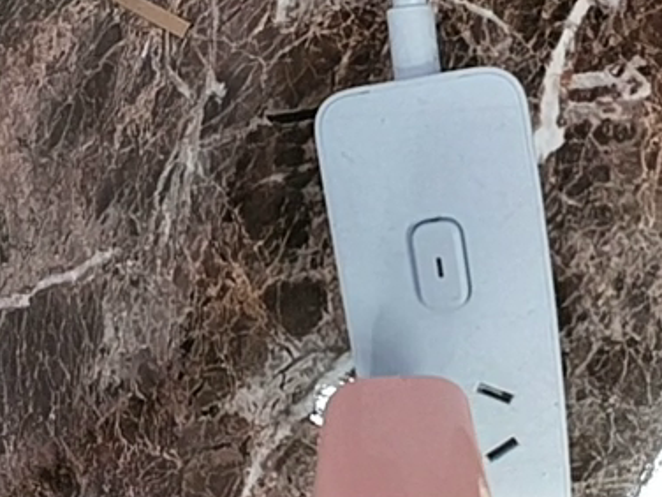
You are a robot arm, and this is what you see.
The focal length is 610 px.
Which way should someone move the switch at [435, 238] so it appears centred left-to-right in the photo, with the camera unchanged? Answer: Left
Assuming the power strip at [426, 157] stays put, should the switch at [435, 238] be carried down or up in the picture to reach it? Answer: Up
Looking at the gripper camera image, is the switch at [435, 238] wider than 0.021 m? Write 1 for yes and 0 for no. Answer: 0
